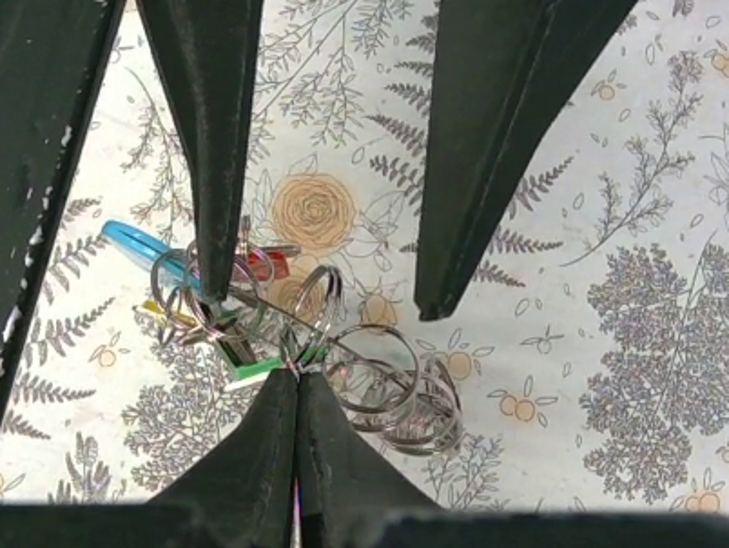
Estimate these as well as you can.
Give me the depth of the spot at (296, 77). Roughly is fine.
It's roughly 34cm from the lens.
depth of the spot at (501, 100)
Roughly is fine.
It's roughly 13cm from the lens.
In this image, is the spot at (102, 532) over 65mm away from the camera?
no
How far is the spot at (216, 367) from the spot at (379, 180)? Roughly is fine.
Close to 12cm.
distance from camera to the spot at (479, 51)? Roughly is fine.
The spot at (479, 51) sits about 14cm away.
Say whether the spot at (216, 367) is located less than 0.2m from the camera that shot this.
no
